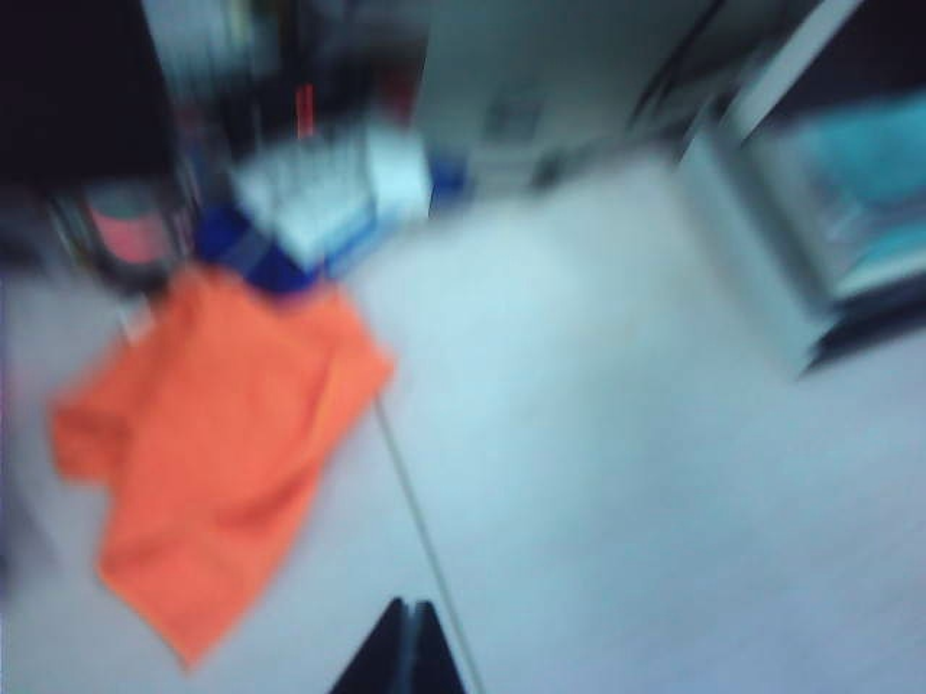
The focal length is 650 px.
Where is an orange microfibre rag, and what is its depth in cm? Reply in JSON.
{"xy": [210, 420], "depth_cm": 39.3}
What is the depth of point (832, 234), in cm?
48.0
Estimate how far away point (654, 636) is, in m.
0.431
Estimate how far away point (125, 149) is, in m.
0.184
